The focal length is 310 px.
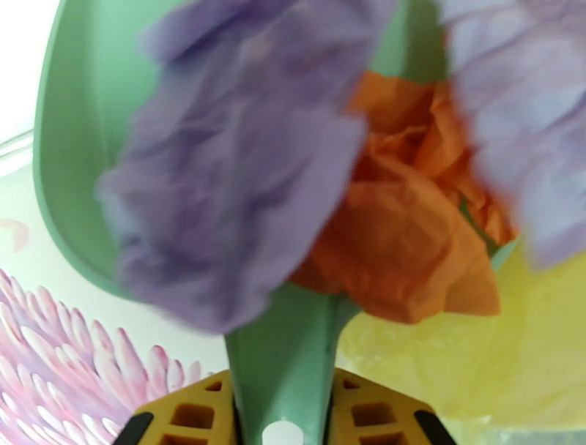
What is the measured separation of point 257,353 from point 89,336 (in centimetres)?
32.0

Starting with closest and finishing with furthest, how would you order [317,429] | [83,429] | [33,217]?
1. [317,429]
2. [83,429]
3. [33,217]

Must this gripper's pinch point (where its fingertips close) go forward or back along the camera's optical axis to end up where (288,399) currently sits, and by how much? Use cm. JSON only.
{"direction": "back", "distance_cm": 2.5}

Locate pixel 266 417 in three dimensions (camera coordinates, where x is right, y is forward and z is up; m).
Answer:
(-0.005, 0.065, -0.047)

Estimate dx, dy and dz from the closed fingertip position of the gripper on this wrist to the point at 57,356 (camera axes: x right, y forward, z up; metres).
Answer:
(-0.268, 0.164, -0.100)

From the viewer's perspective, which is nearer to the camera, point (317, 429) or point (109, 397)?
point (317, 429)

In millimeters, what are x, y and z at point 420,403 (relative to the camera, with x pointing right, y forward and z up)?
(35, 64, -45)

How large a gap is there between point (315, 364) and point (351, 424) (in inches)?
0.72

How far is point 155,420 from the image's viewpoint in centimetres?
5.8

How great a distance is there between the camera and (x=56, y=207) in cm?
6.1

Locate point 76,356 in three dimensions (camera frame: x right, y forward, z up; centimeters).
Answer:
(-24.1, 26.5, -14.7)

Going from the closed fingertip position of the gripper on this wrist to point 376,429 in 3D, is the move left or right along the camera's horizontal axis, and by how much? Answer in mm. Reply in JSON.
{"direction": "right", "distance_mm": 19}

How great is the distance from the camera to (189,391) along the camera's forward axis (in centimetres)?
7.3

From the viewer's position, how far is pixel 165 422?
0.059 meters

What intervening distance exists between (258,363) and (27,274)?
36.5 cm

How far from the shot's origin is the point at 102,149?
0.085 m

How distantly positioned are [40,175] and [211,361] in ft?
1.042

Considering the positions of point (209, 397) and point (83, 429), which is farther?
point (83, 429)

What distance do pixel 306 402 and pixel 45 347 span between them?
35.5 centimetres

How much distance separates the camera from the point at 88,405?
0.251 meters

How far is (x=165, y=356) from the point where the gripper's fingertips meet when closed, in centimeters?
27.6

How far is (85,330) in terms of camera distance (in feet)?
0.916

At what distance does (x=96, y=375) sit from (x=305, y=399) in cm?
32.7

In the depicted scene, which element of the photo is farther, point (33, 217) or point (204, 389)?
point (33, 217)

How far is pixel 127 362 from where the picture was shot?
289mm

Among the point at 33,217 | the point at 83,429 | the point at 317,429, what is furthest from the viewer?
the point at 33,217

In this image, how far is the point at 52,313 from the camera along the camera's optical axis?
0.873 ft
